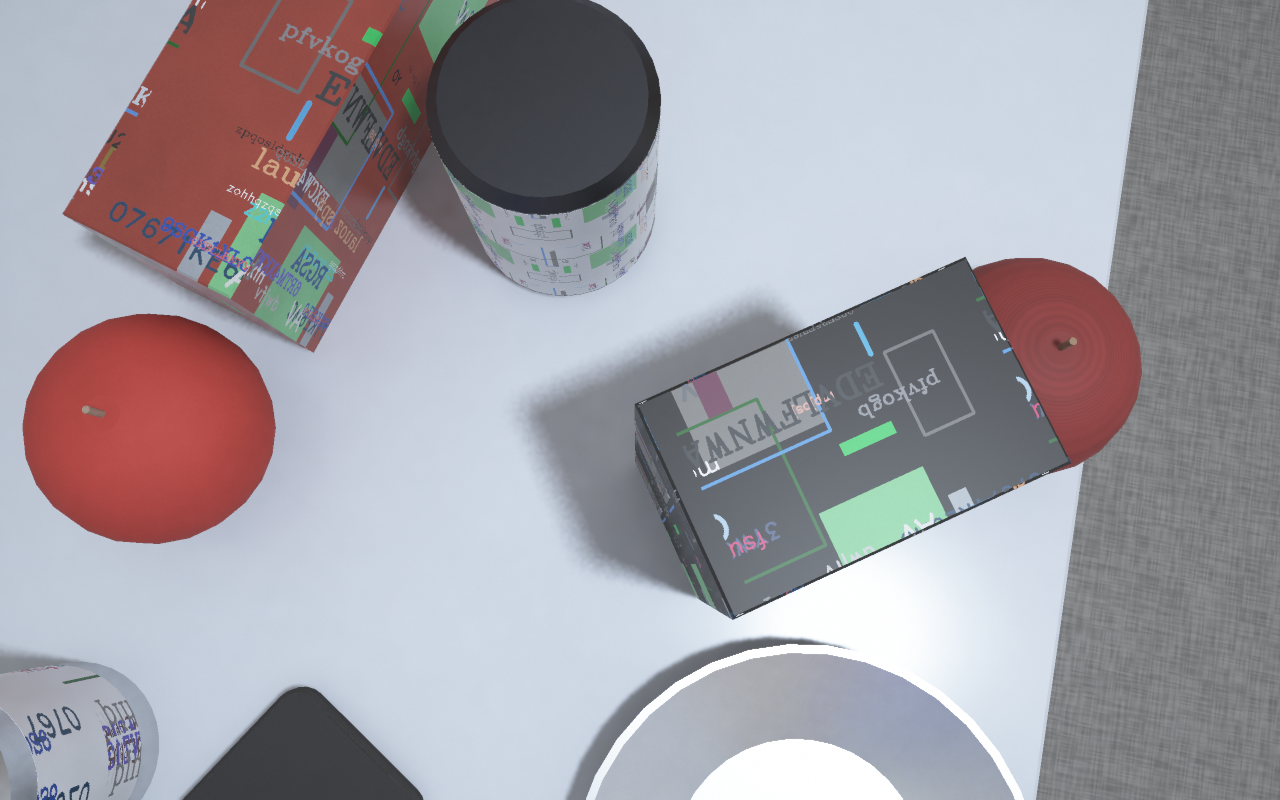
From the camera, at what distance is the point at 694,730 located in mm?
394

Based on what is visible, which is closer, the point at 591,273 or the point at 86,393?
the point at 86,393

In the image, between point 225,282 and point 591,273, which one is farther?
point 591,273

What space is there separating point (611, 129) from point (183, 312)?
0.690 ft

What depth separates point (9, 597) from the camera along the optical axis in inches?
16.29

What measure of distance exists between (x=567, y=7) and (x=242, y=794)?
304 mm

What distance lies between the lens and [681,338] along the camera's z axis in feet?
1.412

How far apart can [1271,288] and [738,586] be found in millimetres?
1082

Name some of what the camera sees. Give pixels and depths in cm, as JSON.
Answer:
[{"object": "box", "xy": [842, 440], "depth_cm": 26.7}]

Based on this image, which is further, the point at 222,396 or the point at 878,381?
the point at 222,396

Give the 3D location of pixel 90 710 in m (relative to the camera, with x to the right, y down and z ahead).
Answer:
(-0.190, 0.108, 0.368)

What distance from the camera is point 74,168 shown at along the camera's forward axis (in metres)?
0.440

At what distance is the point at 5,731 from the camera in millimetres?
319

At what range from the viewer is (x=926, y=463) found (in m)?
0.267

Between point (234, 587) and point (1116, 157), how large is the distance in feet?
1.308

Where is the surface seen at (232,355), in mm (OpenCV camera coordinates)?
(-145, -16, 379)

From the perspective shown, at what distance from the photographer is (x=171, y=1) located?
45.2 cm

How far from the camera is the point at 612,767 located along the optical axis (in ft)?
1.255
